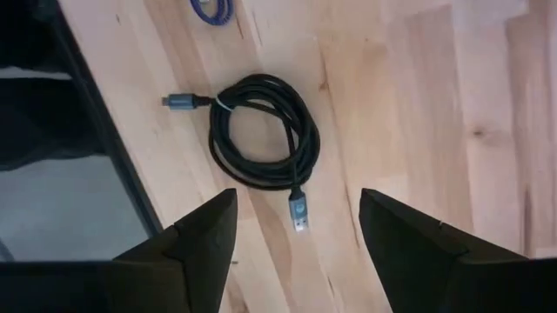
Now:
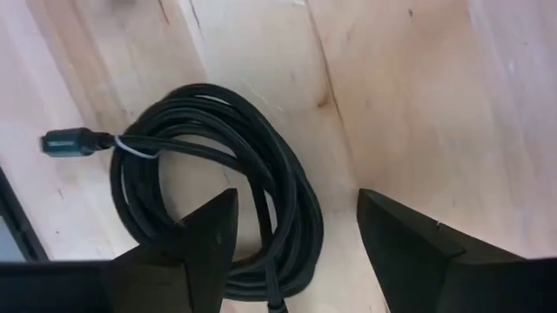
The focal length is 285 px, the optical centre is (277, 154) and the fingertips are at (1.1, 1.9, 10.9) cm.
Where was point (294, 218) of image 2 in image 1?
[307, 142]
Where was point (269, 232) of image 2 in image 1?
[293, 149]
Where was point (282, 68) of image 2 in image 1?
[302, 68]
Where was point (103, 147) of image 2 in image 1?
[203, 104]
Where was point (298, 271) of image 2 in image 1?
[305, 168]
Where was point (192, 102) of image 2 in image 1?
[261, 83]
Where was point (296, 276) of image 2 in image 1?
[304, 170]
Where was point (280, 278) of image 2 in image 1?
[298, 175]
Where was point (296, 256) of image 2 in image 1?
[306, 163]
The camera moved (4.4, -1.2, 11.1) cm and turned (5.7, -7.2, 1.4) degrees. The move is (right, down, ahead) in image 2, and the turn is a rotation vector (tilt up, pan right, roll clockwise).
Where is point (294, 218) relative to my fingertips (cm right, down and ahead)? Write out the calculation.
In image 1: (307, 142)
Lens distortion: small
Without the rotation = (307, 142) rotated by (-5.7, 7.2, -1.4) degrees = (344, 169)
Disparity in x = 344 - 294 = 50 px
Pixels from centre = 344 - 277 = 67 px
Depth = (focal length * move right - pixels from centre * move ahead) / disparity = (285 * 4.4 - 67 * 11.1) / 50 = (1254 - 743.7) / 50 = 510.3 / 50 = 10.2 cm
Right of the camera = (x - centre x) * depth / focal length = (294 - 277) * 10.2 / 285 = 0.6 cm
Down from the camera = (y - centre y) * depth / focal length = (218 - 154) * 10.2 / 285 = 2.3 cm
From the fingertips = (right, down, depth) - fingertips = (0.6, 2.3, 10.2) - (1.1, 1.9, 10.9) = (-0.5, 0.4, -0.7) cm
If I closed now, would that point be between the fingertips? yes
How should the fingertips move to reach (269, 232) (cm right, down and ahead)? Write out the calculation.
In image 1: (293, 149)
Lens distortion: small
Without the rotation = (293, 149) rotated by (-5.7, 7.2, -1.4) degrees = (330, 177)
Disparity in x = 330 - 269 = 61 px
Pixels from centre = 330 - 277 = 53 px
Depth = (focal length * move right - pixels from centre * move ahead) / disparity = (285 * 4.4 - 53 * 11.1) / 61 = (1254 - 588.3) / 61 = 665.7 / 61 = 10.9 cm
Right of the camera = (x - centre x) * depth / focal length = (269 - 277) * 10.9 / 285 = -0.3 cm
Down from the camera = (y - centre y) * depth / focal length = (232 - 154) * 10.9 / 285 = 3.0 cm
From the fingertips = (right, down, depth) - fingertips = (-0.3, 3.0, 10.9) - (1.1, 1.9, 10.9) = (-1.4, 1.1, 0.0) cm
If I closed now, would that point be between the fingertips? maybe
